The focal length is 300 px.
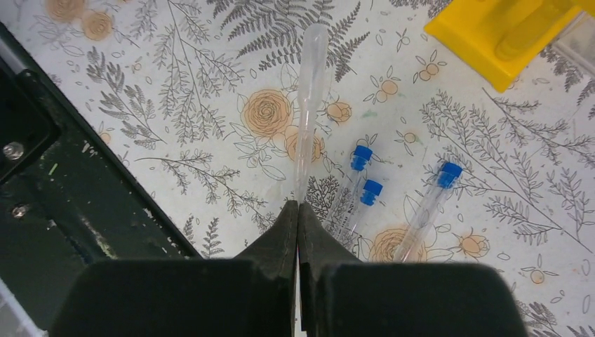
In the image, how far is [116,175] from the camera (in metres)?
0.246

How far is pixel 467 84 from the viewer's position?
0.235 meters

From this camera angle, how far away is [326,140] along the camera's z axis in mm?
238

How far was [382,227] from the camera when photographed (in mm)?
226

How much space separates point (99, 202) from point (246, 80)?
15.5 cm

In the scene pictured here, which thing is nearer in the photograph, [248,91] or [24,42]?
[248,91]

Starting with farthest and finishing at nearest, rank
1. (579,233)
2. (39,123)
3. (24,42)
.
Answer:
(24,42) → (39,123) → (579,233)

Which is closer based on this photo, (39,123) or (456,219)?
(456,219)

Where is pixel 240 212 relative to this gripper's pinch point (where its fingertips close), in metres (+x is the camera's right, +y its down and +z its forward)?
(-0.046, 0.013, 0.086)

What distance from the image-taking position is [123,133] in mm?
251

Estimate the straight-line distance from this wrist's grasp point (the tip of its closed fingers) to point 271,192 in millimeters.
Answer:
89

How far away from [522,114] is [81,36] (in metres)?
0.373

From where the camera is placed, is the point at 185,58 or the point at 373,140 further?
the point at 185,58

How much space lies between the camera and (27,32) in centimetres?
27.1

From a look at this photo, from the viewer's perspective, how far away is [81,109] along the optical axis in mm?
257

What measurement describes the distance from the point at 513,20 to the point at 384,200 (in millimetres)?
165

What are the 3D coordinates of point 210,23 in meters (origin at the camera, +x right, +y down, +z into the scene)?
(-0.077, -0.127, 0.259)

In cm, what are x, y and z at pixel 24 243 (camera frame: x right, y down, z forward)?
(-22.1, 5.8, 24.1)

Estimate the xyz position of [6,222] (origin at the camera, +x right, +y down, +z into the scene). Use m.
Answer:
(-0.239, 0.041, 0.244)

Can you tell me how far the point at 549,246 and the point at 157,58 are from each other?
0.339m

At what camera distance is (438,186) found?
8.84 inches

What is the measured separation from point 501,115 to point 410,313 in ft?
0.826

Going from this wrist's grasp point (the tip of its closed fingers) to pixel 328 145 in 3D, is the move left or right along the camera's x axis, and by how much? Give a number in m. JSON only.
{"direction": "right", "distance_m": 0.023}

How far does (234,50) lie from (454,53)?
17.8 cm

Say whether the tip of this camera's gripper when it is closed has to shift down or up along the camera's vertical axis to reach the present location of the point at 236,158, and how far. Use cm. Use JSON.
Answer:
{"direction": "up", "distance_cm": 2.9}

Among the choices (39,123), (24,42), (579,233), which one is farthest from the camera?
(24,42)

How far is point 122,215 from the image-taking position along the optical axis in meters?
0.241
